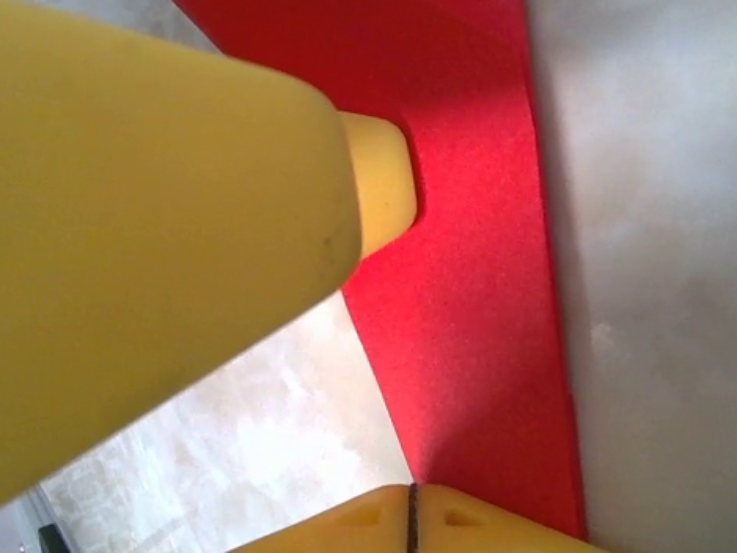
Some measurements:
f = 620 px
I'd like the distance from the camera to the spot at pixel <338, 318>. Around 111 millimeters.
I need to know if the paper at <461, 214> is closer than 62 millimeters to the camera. no
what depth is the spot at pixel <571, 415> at Depth: 72 millimeters.
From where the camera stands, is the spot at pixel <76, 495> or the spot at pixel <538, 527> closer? The closer one is the spot at pixel <538, 527>.
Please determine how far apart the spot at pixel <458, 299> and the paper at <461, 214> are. It's about 12 millimeters.
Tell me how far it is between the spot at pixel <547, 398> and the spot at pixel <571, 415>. Looks like 3 millimeters.
